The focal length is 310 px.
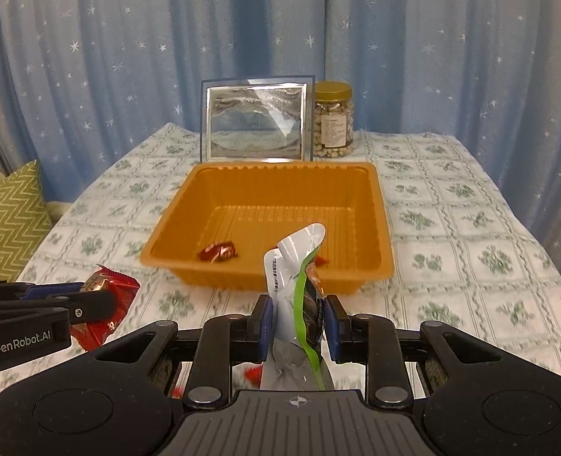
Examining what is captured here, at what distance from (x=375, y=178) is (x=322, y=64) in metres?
0.409

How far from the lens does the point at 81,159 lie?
0.982 m

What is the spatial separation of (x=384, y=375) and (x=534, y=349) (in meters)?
0.327

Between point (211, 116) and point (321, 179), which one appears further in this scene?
point (211, 116)

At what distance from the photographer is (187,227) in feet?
1.382

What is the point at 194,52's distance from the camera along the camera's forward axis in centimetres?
70.2

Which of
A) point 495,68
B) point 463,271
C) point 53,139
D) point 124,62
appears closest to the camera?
point 463,271

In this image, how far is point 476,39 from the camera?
0.588 m

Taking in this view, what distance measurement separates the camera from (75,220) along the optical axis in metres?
0.513

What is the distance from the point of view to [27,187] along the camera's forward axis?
0.768 metres

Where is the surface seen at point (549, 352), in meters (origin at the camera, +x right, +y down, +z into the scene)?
(0.293, 0.139, 0.237)

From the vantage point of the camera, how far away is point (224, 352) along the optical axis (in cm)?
7.5

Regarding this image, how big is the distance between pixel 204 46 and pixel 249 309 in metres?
0.657

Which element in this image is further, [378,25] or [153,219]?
[378,25]

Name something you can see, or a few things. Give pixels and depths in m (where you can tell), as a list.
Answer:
- blue starred curtain (470, 37): 0.561 m
- green zigzag cushion (2, 221)
- gold lid (333, 92): 0.555 m
- tray (171, 226): 0.389 m

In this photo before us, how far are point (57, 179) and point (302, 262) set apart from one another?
126.1 cm

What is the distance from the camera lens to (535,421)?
0.121ft

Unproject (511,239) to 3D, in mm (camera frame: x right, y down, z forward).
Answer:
(333, 18, 375)
